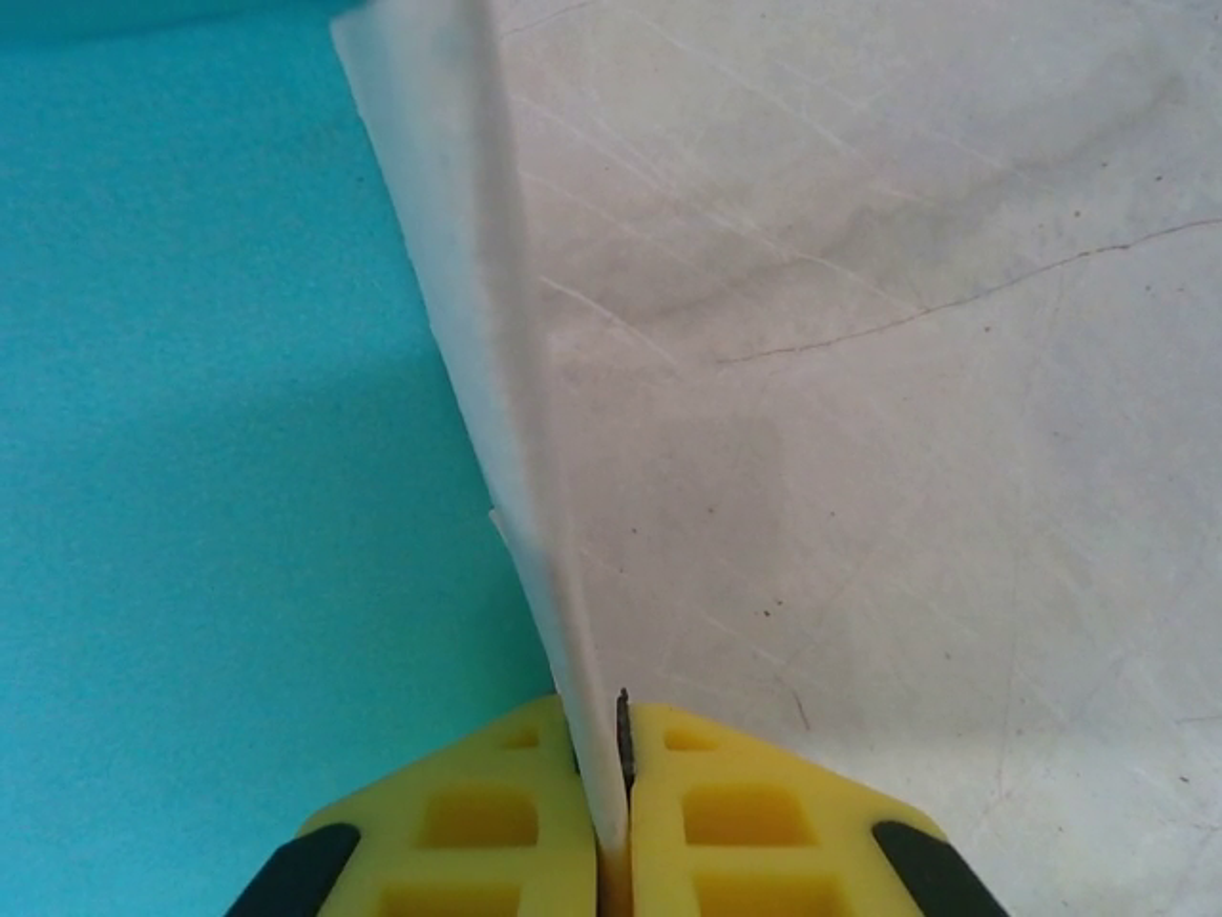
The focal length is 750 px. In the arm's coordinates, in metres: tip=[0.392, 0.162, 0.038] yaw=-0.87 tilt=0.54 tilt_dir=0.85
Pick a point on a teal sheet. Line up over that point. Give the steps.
Teal sheet: pixel (260, 600)
Where the gripper would land: (629, 691)
Offset right in the image ~ -0.059 m
Offset up in the image ~ 0.016 m
Image right, in the arm's axes = (cos(yaw), sin(yaw)) = (cos(-0.87), sin(-0.87)) = (0.645, -0.764)
Image up, in the arm's axes = (-sin(yaw), cos(yaw)) = (0.764, 0.645)
Move = offset right * image right + offset up * image up = -0.059 * (0.645, -0.764) + 0.016 * (0.764, 0.645) = (-0.026, 0.055) m
Goal = tip + move = (0.392, 0.162) + (-0.026, 0.055) = (0.366, 0.217) m
Distance to move = sqrt((-0.026)**2 + 0.055**2) = 0.061 m
Already lined up (within 0.02 m)? 0.061 >= 0.02, so no
